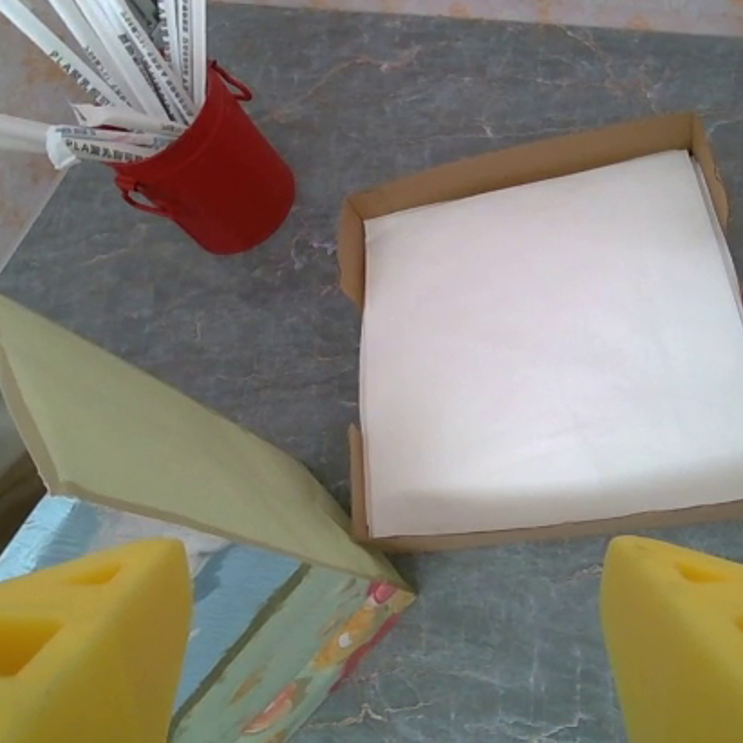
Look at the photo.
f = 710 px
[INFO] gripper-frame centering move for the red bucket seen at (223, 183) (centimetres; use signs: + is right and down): (-11.2, 6.0)
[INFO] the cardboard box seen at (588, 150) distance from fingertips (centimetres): 35.5
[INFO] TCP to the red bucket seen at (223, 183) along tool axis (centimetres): 38.4
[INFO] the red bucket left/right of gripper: left
